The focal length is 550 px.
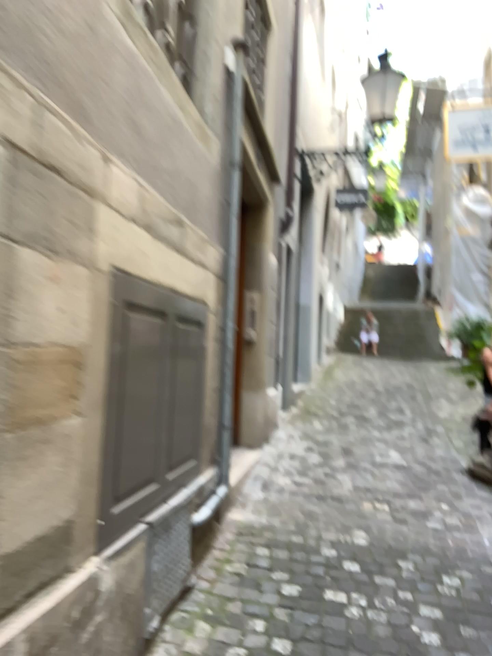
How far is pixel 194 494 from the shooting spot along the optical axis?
2.66 meters

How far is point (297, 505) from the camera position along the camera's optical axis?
3467mm

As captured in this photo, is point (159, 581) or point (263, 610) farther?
point (263, 610)

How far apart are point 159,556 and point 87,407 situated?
85 centimetres

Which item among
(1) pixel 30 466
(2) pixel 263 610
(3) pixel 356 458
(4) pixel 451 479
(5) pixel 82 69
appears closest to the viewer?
(1) pixel 30 466

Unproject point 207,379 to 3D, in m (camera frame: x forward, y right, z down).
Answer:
(2.90, -0.21, 0.28)

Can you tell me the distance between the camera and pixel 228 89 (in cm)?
325

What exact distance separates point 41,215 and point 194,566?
195 centimetres

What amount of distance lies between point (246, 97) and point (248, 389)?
2.32 meters

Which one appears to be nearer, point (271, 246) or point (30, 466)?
point (30, 466)

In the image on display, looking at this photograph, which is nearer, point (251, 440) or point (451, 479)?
point (451, 479)

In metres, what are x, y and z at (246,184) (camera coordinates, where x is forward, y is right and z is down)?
(4.58, -0.01, -1.17)

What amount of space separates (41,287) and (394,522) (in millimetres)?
2682

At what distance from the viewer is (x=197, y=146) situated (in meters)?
2.70

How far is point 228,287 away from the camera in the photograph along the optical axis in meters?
3.38

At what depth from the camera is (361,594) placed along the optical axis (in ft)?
8.07

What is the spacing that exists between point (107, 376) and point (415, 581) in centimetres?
184

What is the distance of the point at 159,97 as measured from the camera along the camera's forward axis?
2135 millimetres

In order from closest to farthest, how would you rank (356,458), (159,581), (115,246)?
(115,246)
(159,581)
(356,458)

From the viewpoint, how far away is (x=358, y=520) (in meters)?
3.27

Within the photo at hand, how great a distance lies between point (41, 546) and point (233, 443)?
332cm

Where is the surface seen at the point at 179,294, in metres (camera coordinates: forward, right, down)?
(2.41, -0.29, -0.14)

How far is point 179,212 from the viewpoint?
7.91ft
